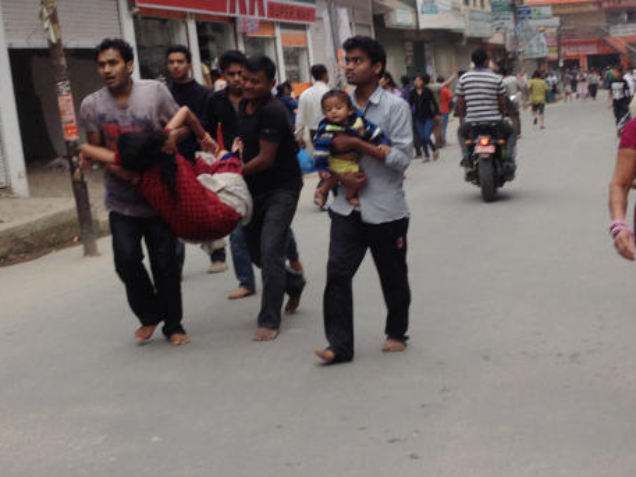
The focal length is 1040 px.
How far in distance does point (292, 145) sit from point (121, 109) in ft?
3.89

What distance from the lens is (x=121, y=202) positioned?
6.19 meters

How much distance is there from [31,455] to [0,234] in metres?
6.97

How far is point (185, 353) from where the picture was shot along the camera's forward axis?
6.04 m

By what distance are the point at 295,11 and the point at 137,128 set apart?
74.7 feet

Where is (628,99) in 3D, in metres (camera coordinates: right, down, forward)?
(6.82, -3.07, 22.78)

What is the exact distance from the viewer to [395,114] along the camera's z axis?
5727 millimetres

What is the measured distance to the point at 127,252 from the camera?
614 cm

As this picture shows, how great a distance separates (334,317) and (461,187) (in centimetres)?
943

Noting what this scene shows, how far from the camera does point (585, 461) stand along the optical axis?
4040 millimetres

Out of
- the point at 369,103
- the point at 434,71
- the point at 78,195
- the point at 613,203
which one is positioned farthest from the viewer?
the point at 434,71

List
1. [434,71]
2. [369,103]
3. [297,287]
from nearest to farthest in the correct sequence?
1. [369,103]
2. [297,287]
3. [434,71]

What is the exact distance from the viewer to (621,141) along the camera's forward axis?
425cm

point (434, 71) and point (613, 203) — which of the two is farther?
point (434, 71)

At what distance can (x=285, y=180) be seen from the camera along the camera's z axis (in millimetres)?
6628

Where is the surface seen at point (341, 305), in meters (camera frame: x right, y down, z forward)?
(0.13, 0.35, 5.59)

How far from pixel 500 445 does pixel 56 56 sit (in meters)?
8.57

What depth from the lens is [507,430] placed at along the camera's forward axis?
4.43 meters

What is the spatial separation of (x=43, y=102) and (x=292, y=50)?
10.5 metres

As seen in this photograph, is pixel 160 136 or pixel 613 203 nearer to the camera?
pixel 613 203

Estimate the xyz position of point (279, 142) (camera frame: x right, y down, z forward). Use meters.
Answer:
(-0.25, -0.61, 6.54)

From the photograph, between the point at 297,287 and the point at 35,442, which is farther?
the point at 297,287

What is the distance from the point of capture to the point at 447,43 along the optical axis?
47557 millimetres
